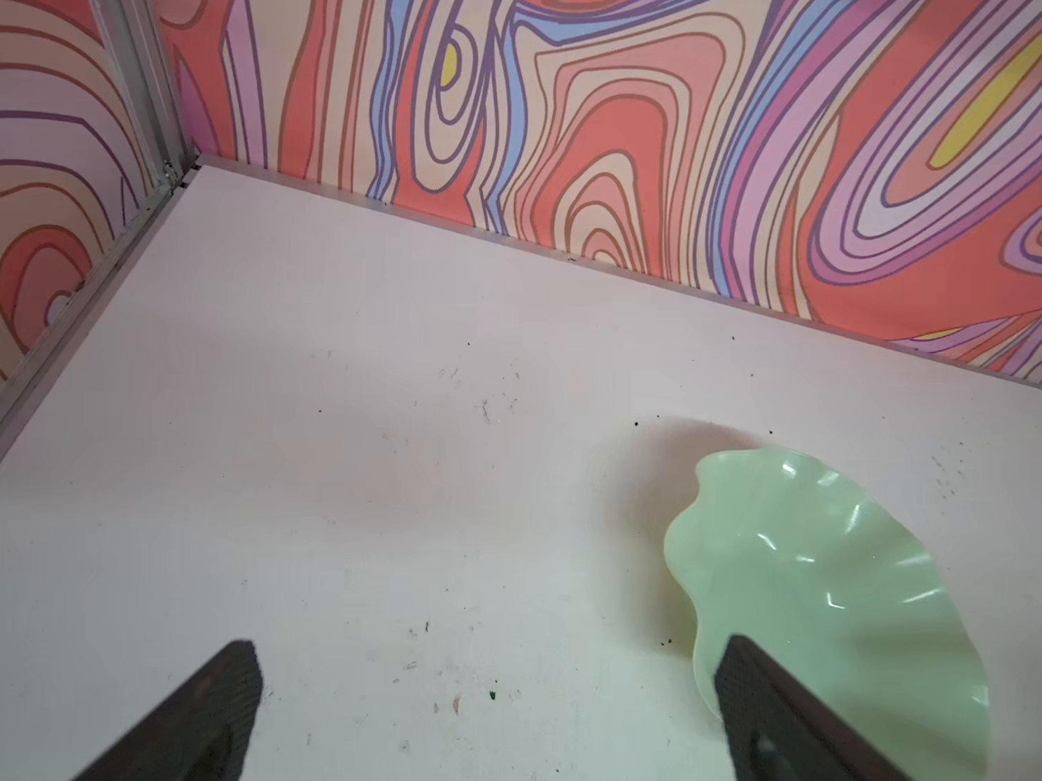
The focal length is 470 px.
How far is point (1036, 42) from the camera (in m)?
0.389
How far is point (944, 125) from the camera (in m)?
0.439
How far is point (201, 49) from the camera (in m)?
0.431
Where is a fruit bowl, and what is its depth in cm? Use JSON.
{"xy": [797, 568], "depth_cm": 38.4}
